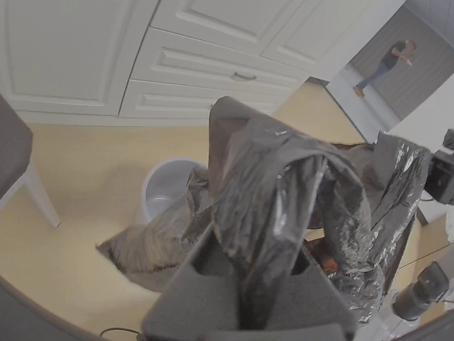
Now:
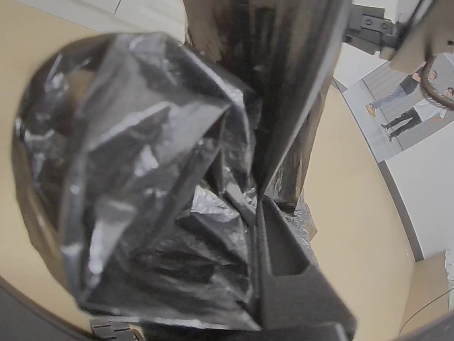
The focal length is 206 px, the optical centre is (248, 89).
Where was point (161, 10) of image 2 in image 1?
[151, 104]
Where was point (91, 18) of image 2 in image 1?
[101, 121]
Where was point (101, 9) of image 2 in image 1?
[107, 115]
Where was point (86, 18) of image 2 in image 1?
[97, 122]
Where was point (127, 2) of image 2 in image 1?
[125, 106]
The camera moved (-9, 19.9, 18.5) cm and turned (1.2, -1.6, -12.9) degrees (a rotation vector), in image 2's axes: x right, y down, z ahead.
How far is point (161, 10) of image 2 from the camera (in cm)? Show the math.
Same point in image 1: (151, 104)
Lens distortion: too large to triangulate
Estimated depth ≈ 50.3 cm
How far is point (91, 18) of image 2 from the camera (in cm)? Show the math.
Same point in image 1: (101, 121)
Lens distortion: too large to triangulate
Estimated depth ≈ 45.4 cm
